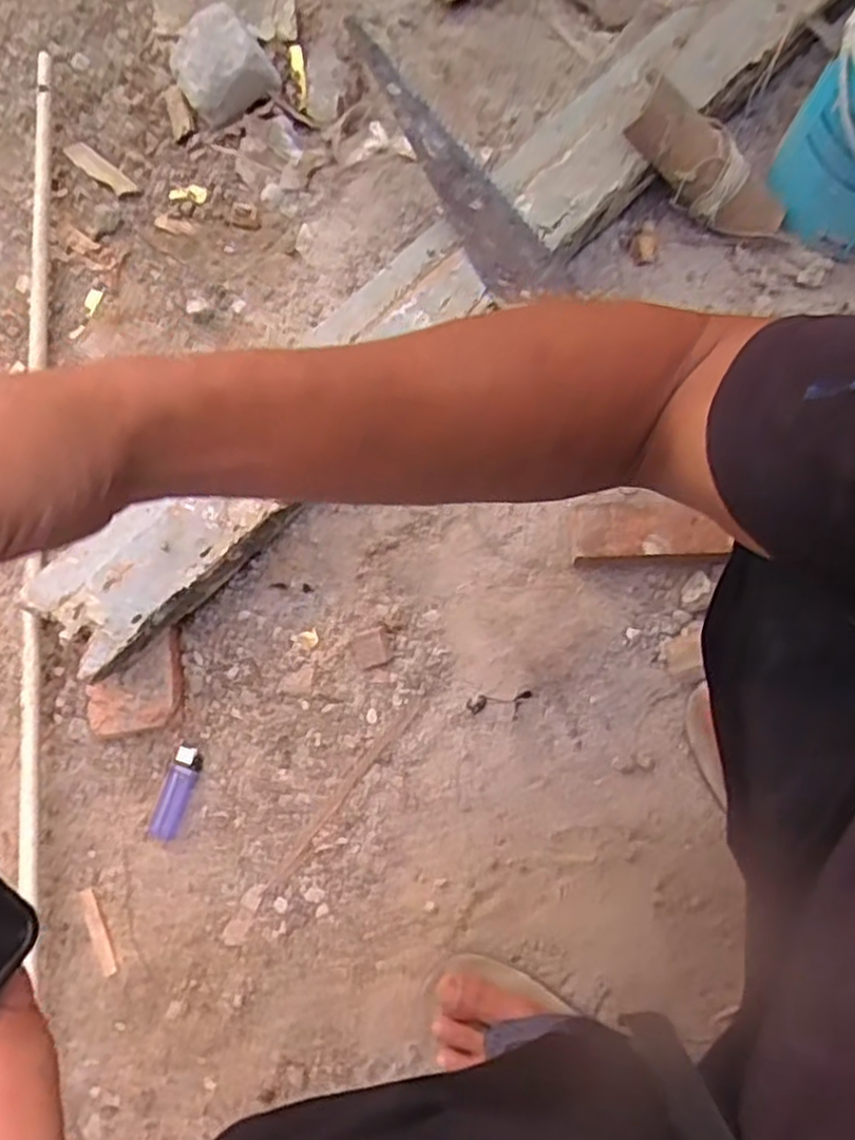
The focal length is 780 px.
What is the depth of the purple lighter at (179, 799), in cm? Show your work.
Opposite edges: (194, 747), (159, 840)
Actual size ~ 9.1 cm
Size in pixels = sqrt((194 - 159)**2 + (840 - 747)**2) = 99 px
Depth = focal length * actual size / size in pixels = 780 * 9.1 / 99 = 71.7 cm
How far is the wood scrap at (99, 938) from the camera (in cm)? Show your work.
Opposite edges: (84, 889), (111, 976)
Actual size ~ 8.1 cm
Size in pixels = sqrt((111 - 84)**2 + (976 - 889)**2) = 91 px
Depth = focal length * actual size / size in pixels = 780 * 8.1 / 91 = 69.4 cm
